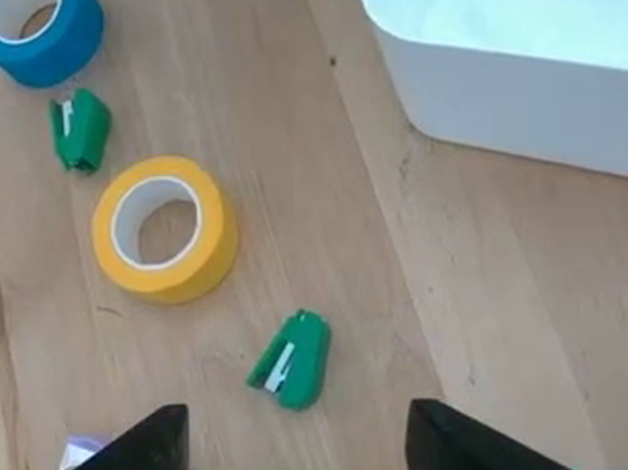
[request] Does the yellow tape at pixel (163, 179) measure less than 0.1 m from side to side? Write 1 for yes and 0 for no.
[reply] 1
